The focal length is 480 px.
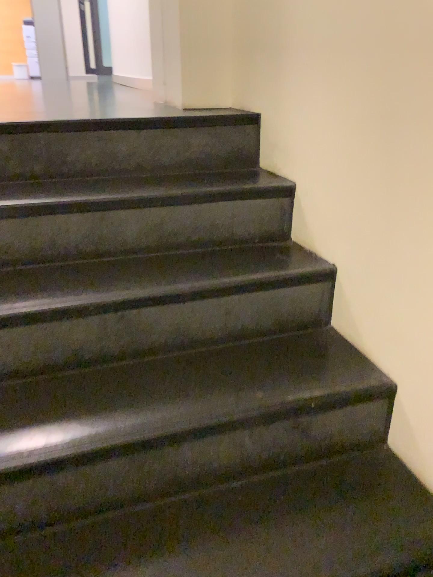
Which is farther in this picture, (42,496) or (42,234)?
(42,234)

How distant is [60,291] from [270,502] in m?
0.65

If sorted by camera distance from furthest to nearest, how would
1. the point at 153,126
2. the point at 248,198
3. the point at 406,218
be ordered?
1. the point at 153,126
2. the point at 248,198
3. the point at 406,218

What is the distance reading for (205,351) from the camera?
1173 mm

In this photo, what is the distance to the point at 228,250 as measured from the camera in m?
1.38

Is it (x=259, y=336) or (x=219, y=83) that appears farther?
(x=219, y=83)

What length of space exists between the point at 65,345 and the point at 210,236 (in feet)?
1.67

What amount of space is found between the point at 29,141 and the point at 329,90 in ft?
2.75

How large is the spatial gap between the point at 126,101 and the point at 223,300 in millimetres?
1316

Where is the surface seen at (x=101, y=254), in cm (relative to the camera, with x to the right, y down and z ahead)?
(-31, -7, 129)

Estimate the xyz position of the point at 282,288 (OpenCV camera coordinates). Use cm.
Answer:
(17, 2, 120)

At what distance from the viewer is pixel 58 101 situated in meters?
2.29

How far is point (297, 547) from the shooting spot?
88 centimetres

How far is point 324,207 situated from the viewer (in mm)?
1229

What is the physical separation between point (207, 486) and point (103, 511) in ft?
0.69

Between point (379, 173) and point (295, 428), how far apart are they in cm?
56

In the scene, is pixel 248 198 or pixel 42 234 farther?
pixel 248 198

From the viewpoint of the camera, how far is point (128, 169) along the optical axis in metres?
1.47

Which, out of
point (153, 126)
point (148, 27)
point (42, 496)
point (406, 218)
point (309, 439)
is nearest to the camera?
point (42, 496)

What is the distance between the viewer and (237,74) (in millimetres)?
1688

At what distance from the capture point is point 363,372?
1090 millimetres

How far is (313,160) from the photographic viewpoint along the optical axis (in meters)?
1.25

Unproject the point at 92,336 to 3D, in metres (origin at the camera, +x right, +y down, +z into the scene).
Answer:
(-0.28, 0.12, 1.09)
